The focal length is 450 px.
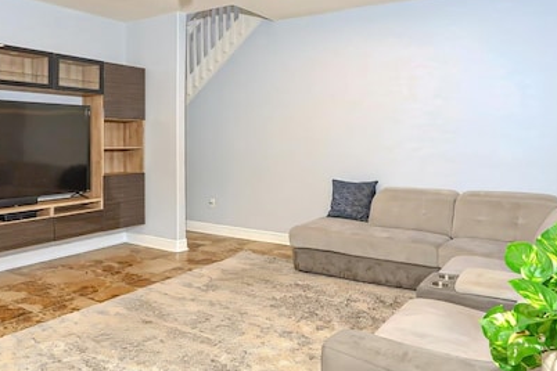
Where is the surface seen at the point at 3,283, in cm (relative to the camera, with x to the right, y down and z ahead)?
(-251, 88, 421)

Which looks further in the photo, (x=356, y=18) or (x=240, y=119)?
(x=240, y=119)

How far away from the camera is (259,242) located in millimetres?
5843

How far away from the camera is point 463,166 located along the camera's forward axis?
455 cm

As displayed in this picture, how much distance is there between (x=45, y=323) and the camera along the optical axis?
330 centimetres

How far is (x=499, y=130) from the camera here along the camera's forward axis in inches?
171

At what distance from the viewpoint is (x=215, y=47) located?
19.9 ft

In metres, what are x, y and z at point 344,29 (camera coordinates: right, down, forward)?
(0.76, -1.80, 5.07)

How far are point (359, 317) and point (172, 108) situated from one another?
3.18 meters

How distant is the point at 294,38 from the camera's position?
544 cm

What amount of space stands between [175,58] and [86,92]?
1044 millimetres

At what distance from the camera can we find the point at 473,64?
441cm

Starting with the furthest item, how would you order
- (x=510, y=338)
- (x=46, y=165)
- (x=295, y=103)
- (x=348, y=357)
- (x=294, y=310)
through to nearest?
(x=295, y=103) > (x=46, y=165) > (x=294, y=310) > (x=348, y=357) > (x=510, y=338)

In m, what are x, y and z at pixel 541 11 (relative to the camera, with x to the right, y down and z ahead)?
(2.43, -1.61, 4.05)

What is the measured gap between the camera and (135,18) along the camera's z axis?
5345 millimetres

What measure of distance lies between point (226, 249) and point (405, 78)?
2.84m

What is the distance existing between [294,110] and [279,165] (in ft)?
2.38

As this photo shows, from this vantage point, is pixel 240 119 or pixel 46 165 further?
pixel 240 119

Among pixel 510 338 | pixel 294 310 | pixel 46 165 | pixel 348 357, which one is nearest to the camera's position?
pixel 510 338

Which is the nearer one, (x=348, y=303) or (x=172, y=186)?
(x=348, y=303)

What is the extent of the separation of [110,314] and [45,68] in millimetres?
2614

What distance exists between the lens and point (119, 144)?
5.55 m

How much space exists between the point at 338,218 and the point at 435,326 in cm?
281
